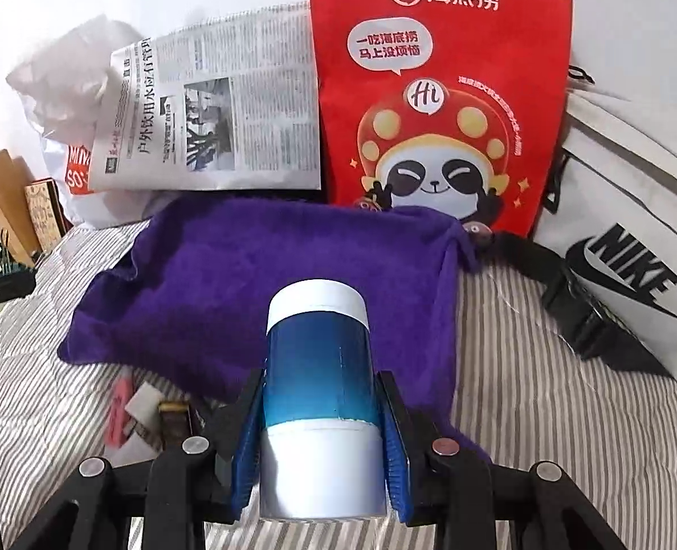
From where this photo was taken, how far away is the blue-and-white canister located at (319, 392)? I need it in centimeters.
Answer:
Approximately 8.7 centimeters.
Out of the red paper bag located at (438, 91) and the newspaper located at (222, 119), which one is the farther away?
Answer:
The newspaper.
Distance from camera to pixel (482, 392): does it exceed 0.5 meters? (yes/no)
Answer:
No.
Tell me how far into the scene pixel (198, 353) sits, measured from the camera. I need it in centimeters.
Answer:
Approximately 26.9 centimeters.
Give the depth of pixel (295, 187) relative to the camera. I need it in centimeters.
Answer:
Approximately 35.8 centimeters.
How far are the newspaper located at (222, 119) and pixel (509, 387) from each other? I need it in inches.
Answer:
Approximately 14.5 inches.
